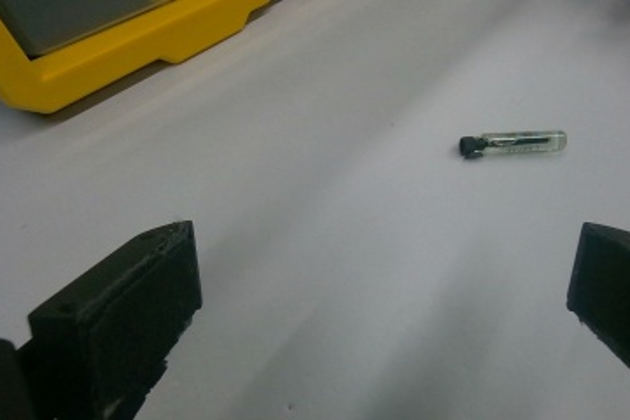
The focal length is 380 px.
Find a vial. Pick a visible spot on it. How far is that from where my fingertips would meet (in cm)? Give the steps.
Where the fingertips would meet: pixel (382, 235), depth ≈ 11.4 cm
Vial: pixel (513, 144), depth ≈ 18.0 cm
Ahead = object depth - fingertip depth = 18.0 - 11.4 = 6.6 cm
Right of the fingertips ≈ 6.8 cm
Down from the fingertips ≈ -3.9 cm
Total distance = √(ahead² + right² + down²) = √(6.6² + 6.8² + (-3.9)²) = 10.2 cm
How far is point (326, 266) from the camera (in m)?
0.148
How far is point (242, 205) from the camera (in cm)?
16.1
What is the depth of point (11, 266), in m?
0.140
